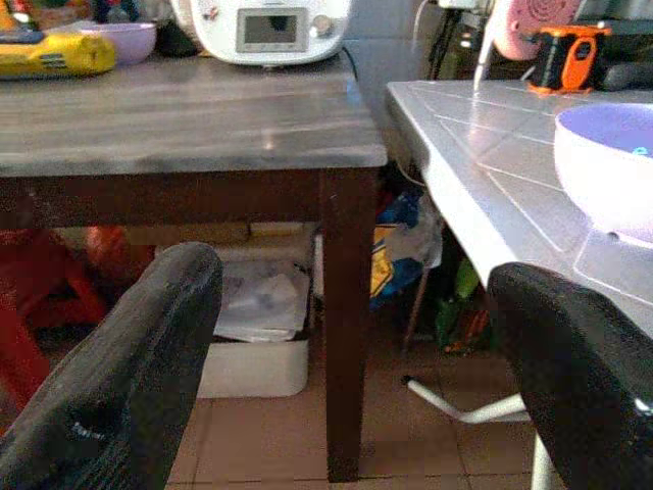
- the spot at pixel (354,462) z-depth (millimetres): 792
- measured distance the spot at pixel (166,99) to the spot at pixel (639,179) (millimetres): 556
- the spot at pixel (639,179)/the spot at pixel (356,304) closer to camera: spot at pixel (639,179)
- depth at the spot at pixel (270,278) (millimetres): 941
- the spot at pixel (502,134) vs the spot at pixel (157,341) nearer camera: spot at pixel (157,341)
